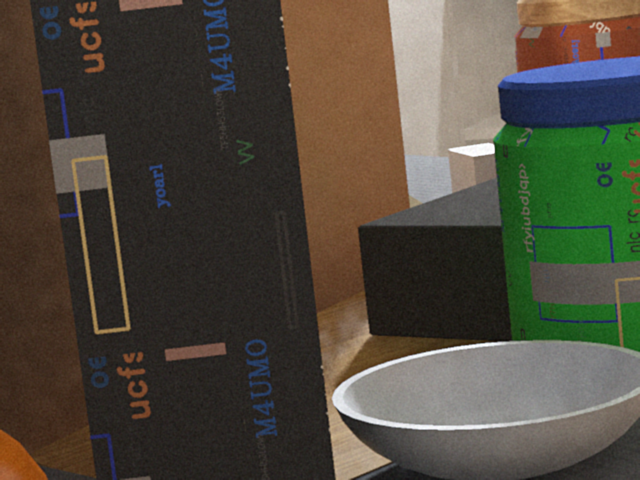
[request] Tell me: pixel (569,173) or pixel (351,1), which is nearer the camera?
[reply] pixel (569,173)
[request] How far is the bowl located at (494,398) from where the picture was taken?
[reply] about 0.549 m
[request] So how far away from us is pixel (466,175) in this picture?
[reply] about 0.961 m
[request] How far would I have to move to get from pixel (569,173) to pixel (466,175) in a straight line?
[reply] about 0.403 m
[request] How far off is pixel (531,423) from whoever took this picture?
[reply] about 0.466 m
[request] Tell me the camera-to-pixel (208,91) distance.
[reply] about 0.424 m
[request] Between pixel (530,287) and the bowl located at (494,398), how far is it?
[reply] about 0.048 m
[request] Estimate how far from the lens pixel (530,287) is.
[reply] about 0.579 m
